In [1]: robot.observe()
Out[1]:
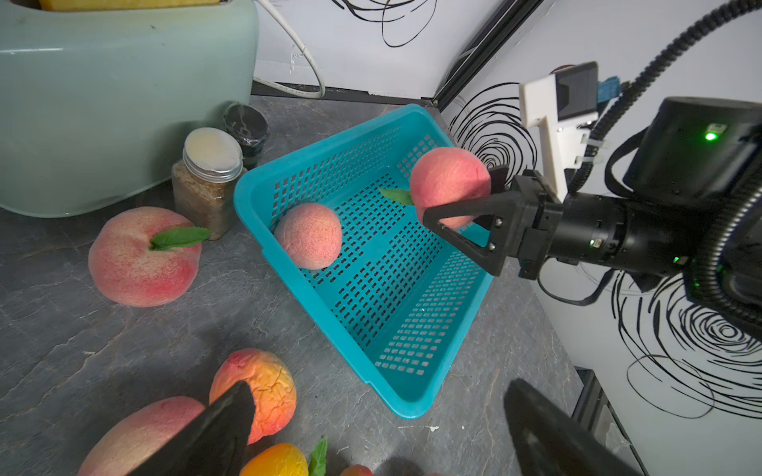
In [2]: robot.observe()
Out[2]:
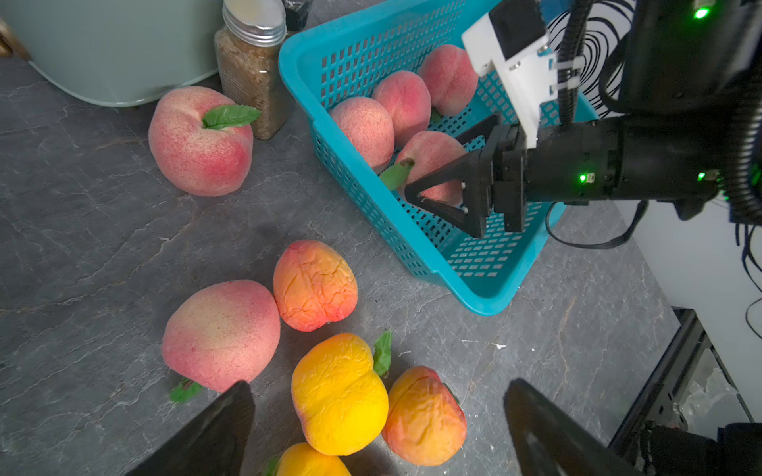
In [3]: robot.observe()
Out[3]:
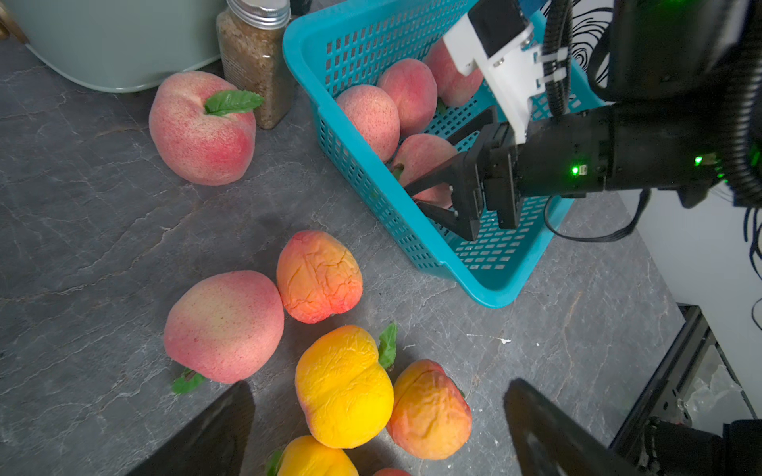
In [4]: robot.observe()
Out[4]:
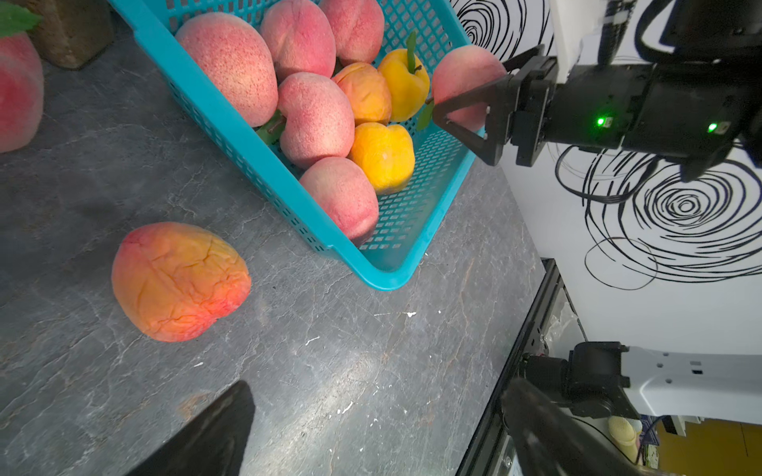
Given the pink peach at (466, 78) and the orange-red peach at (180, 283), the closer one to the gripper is the orange-red peach.
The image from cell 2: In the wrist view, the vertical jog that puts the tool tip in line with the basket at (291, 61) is 0.110 meters up.
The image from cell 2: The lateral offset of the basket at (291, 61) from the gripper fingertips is 0.065 meters to the left.
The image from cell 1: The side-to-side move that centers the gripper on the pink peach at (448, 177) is 0.059 meters to the right.
